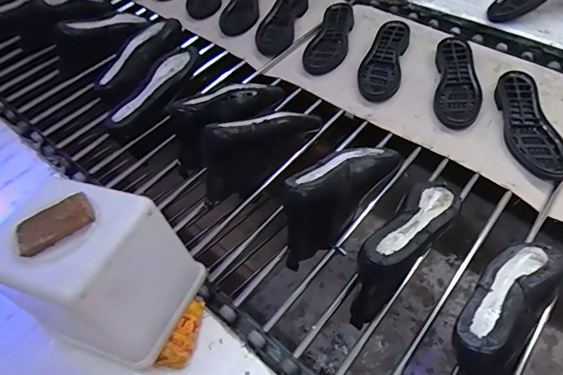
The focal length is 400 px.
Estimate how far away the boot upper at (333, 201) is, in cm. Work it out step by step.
Edge pixels: (386, 148), (289, 268)
Actual span ≈ 24.1 cm
Apparent span = √((386 − 289)² + (268 − 148)²) = 154 px
Depth = focal length × actual span / apparent span = 400 × 24.1 / 154 = 62.6 cm
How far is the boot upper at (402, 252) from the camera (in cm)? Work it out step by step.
Edge pixels: (454, 192), (349, 321)
Actual span ≈ 23.5 cm
Apparent span = √((454 − 349)² + (321 − 192)²) = 166 px
Depth = focal length × actual span / apparent span = 400 × 23.5 / 166 = 56.6 cm
